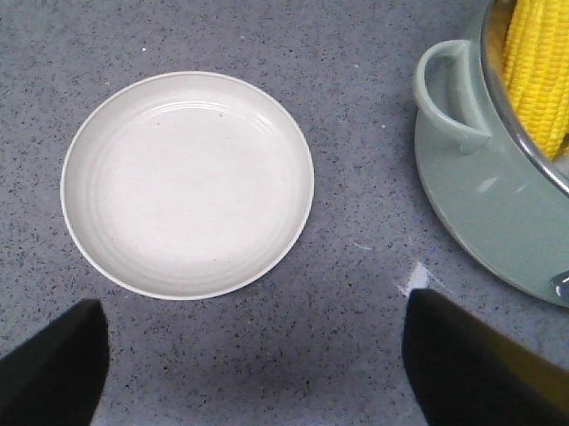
the fingertips are the origin. camera axes are x right, y down, z forward. where is the corn cob, in cm?
[17.1, -12.8, 16.9]
